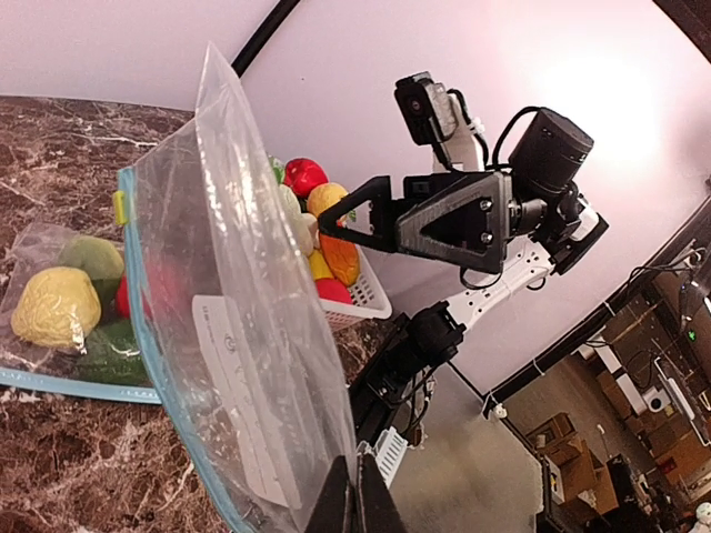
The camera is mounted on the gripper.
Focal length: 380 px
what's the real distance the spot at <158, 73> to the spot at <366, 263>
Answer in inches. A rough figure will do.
about 24 in
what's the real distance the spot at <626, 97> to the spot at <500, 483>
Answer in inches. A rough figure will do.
about 32 in
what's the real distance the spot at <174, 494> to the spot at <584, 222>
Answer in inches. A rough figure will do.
about 23 in
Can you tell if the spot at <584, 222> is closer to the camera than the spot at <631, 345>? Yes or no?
yes
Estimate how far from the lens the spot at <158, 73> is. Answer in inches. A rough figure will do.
about 27 in
